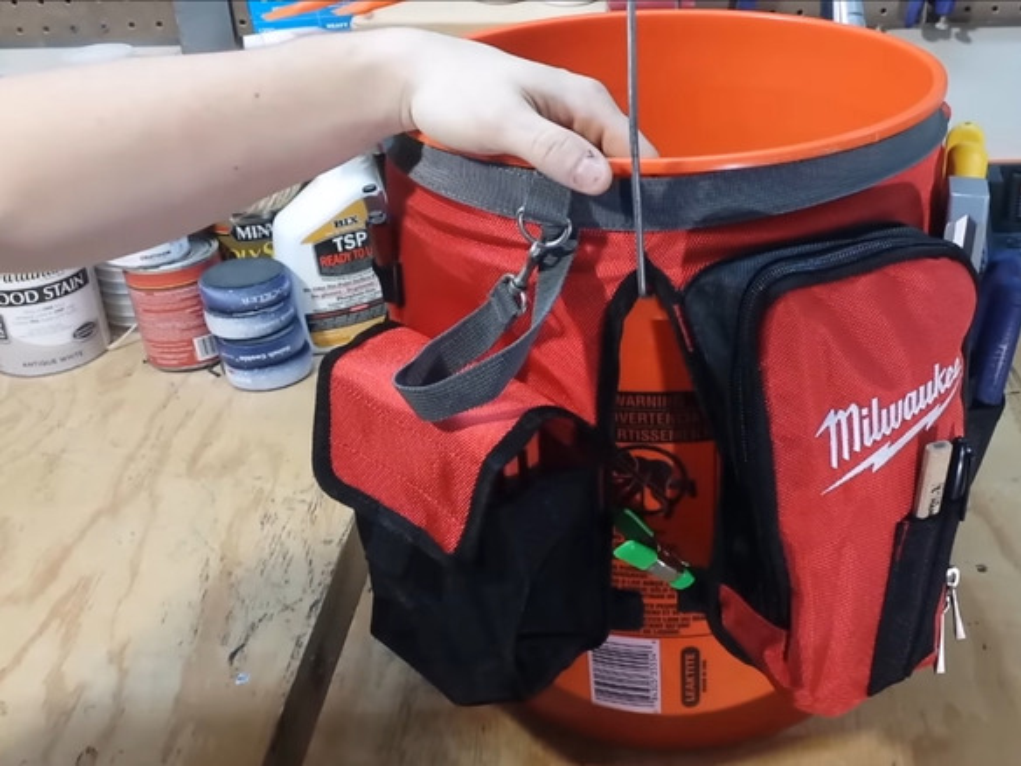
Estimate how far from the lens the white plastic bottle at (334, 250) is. About 1.442 metres.
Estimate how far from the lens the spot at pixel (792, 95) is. About 1.162 metres.
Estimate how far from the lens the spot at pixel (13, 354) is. About 1.441 metres.
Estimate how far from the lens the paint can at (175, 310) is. About 1.437 metres.
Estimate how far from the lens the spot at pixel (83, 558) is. About 1.224 metres.
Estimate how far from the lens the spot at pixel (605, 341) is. About 0.938 metres.
